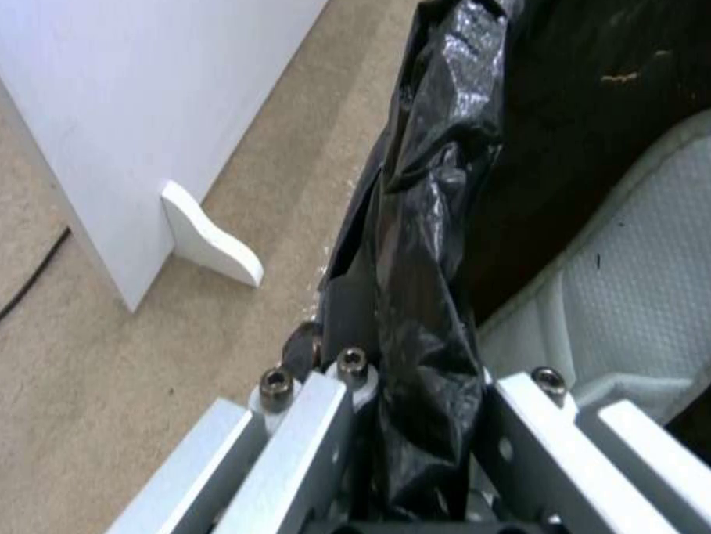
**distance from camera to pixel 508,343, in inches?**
about 10 inches

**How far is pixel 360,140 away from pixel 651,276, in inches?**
about 24 inches

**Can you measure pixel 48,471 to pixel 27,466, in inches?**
about 1 inch

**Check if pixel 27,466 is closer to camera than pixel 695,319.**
no

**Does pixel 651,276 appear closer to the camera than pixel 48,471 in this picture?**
yes

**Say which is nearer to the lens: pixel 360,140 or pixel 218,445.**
pixel 218,445

